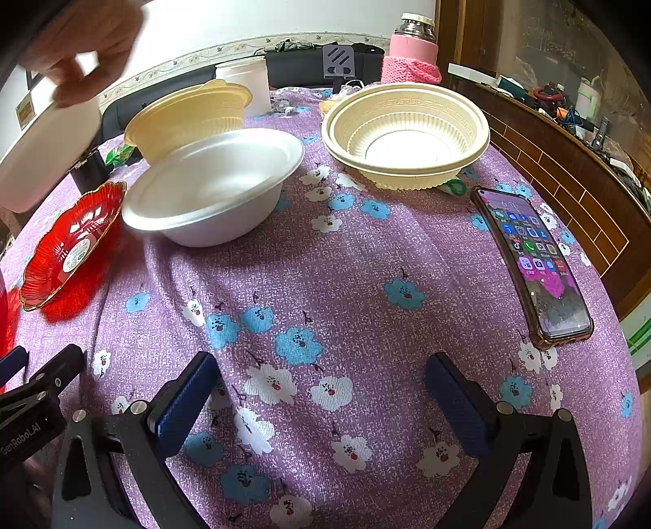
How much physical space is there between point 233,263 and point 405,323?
107mm

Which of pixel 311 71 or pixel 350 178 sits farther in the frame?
pixel 311 71

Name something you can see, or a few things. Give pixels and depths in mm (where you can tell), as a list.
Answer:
- white jar (248, 81): 276 mm
- wooden counter (569, 170)
- pink-sleeved flask (411, 53)
- phone (533, 260): 140 mm

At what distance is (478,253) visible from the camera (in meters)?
0.155

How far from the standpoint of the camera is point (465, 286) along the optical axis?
138mm

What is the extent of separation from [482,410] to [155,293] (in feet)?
0.583

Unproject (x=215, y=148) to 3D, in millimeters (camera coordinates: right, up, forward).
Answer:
(-92, 115, 181)

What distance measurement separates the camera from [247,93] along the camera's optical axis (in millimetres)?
186

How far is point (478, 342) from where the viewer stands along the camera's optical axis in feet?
0.380

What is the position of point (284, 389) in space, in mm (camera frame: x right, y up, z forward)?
(-17, -49, 105)

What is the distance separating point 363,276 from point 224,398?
0.324 feet

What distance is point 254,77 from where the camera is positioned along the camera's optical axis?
27.4 cm

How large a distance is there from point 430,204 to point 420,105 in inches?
4.74

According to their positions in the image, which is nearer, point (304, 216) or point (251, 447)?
point (251, 447)

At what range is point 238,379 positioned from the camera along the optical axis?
0.348 ft

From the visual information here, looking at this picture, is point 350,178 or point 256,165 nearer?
point 256,165

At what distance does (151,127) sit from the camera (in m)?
0.155

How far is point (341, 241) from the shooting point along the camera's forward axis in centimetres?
15.9
